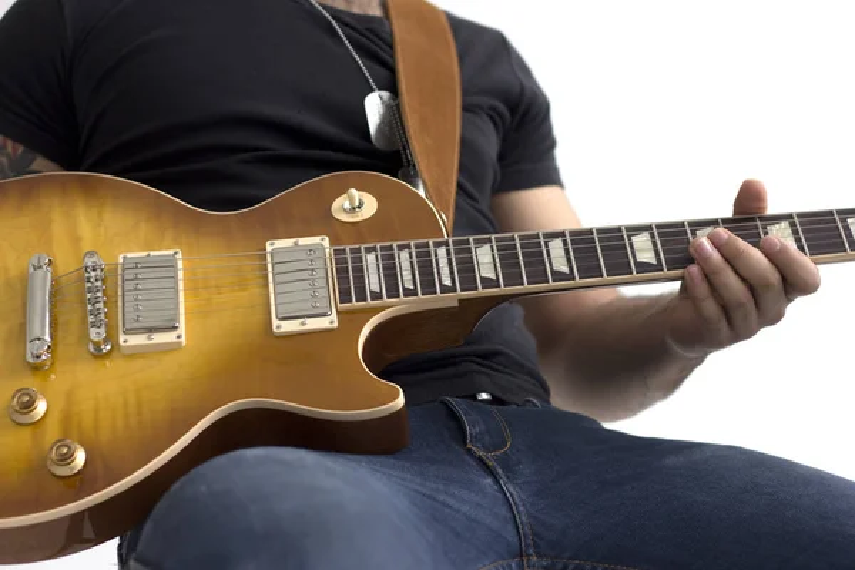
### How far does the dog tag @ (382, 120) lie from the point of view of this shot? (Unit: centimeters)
110.6 centimeters

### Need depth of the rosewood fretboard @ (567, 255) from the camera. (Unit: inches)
38.9 inches

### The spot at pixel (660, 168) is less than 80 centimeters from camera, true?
no

